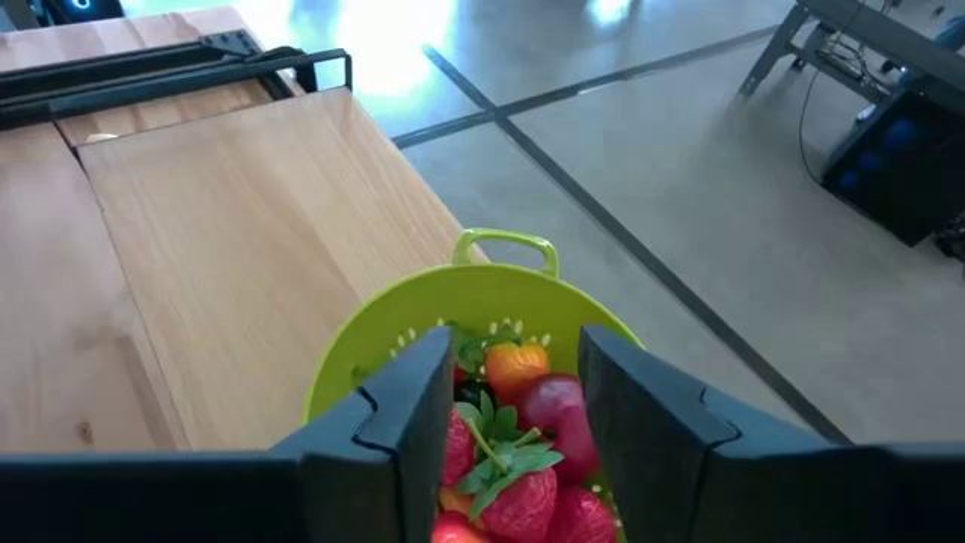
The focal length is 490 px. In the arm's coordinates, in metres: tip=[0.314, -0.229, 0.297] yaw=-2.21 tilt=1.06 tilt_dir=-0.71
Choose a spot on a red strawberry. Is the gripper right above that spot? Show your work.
Red strawberry: pixel (517, 515)
Going straight down, the gripper lands at: (469, 482)
Gap right in the image ≈ 0.017 m
Gap up in the image ≈ -0.012 m
Image right, in the arm's axes = (cos(yaw), sin(yaw)) = (cos(-2.21), sin(-2.21)) = (-0.597, -0.803)
Image up, in the arm's axes = (-sin(yaw), cos(yaw)) = (0.803, -0.597)
Move = gap right · image right + gap up · image up = 0.017 · (-0.597, -0.803) + (-0.012) · (0.803, -0.597) = (-0.020, -0.006) m
Goal = tip + move = (0.314, -0.229) + (-0.020, -0.006) = (0.294, -0.235) m
Distance to move = √((-0.020)² + (-0.006)²) = 0.021 m
Lined up (within 0.02 m)? 0.021 ≥ 0.02, so no
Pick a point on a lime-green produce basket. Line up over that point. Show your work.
Lime-green produce basket: pixel (474, 294)
Going straight down, the gripper lands at: (469, 482)
Gap right in the image ≈ 0.002 m
Gap up in the image ≈ 0.090 m
Image right, in the arm's axes = (cos(yaw), sin(yaw)) = (cos(-2.21), sin(-2.21)) = (-0.597, -0.803)
Image up, in the arm's axes = (-sin(yaw), cos(yaw)) = (0.803, -0.597)
Move = gap right · image right + gap up · image up = 0.002 · (-0.597, -0.803) + 0.090 · (0.803, -0.597) = (0.071, -0.055) m
Goal = tip + move = (0.314, -0.229) + (0.071, -0.055) = (0.385, -0.284) m
Distance to move = √(0.071² + (-0.055)²) = 0.090 m
Already lined up (within 0.02 m)? 0.090 ≥ 0.02, so no
